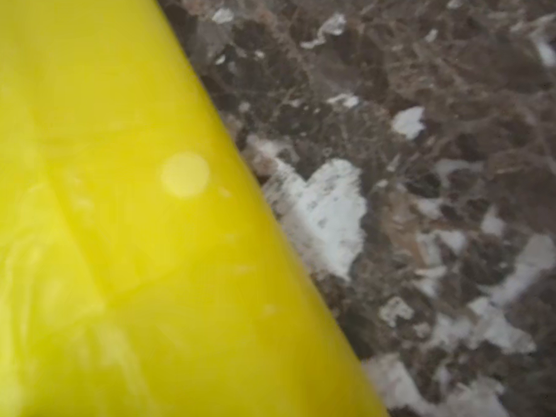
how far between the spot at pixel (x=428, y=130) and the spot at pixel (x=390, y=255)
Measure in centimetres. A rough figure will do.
4 cm.

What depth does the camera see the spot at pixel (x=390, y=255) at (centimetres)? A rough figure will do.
13 cm.

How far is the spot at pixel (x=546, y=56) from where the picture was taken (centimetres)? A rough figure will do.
14 cm.

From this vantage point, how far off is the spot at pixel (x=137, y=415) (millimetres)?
92 mm.

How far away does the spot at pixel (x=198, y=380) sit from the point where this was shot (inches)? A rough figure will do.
4 in.

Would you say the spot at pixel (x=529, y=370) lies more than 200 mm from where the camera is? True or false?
False.

